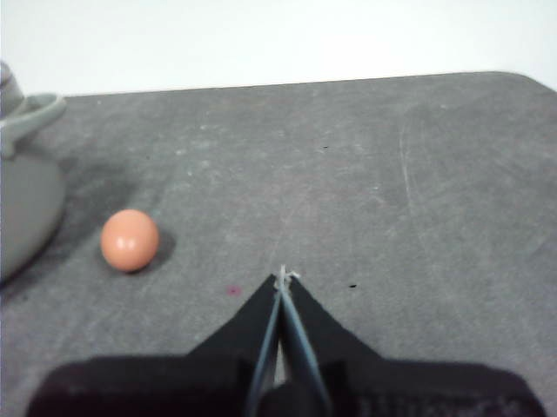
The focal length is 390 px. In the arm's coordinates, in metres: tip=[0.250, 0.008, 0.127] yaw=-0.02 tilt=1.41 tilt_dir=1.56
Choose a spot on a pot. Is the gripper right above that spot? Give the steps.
Pot: pixel (26, 200)
Spot straight below the gripper: below the picture
Error right in the picture ≈ -0.200 m
Error up in the picture ≈ 0.159 m
Picture right, in the arm's axes = (cos(yaw), sin(yaw)) = (cos(-0.02), sin(-0.02)) = (1.000, -0.020)
Picture up, in the arm's axes = (-sin(yaw), cos(yaw)) = (0.020, 1.000)
Move = error right · picture right + error up · picture up = -0.200 · (1.000, -0.020) + 0.159 · (0.020, 1.000) = (-0.197, 0.163) m
Goal = tip + move = (0.250, 0.008) + (-0.197, 0.163) = (0.053, 0.171) m
Distance to move = √((-0.197)² + 0.163²) = 0.256 m
Lined up (within 0.02 m)? 0.256 ≥ 0.02, so no
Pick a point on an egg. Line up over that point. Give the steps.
Egg: pixel (129, 241)
Spot straight below the gripper: below the picture
Error right in the picture ≈ -0.123 m
Error up in the picture ≈ 0.143 m
Picture right, in the arm's axes = (cos(yaw), sin(yaw)) = (cos(-0.02), sin(-0.02)) = (1.000, -0.020)
Picture up, in the arm's axes = (-sin(yaw), cos(yaw)) = (0.020, 1.000)
Move = error right · picture right + error up · picture up = -0.123 · (1.000, -0.020) + 0.143 · (0.020, 1.000) = (-0.120, 0.145) m
Goal = tip + move = (0.250, 0.008) + (-0.120, 0.145) = (0.130, 0.153) m
Distance to move = √((-0.120)² + 0.145²) = 0.188 m
Lined up before the move (within 0.02 m)? 0.188 ≥ 0.02, so no
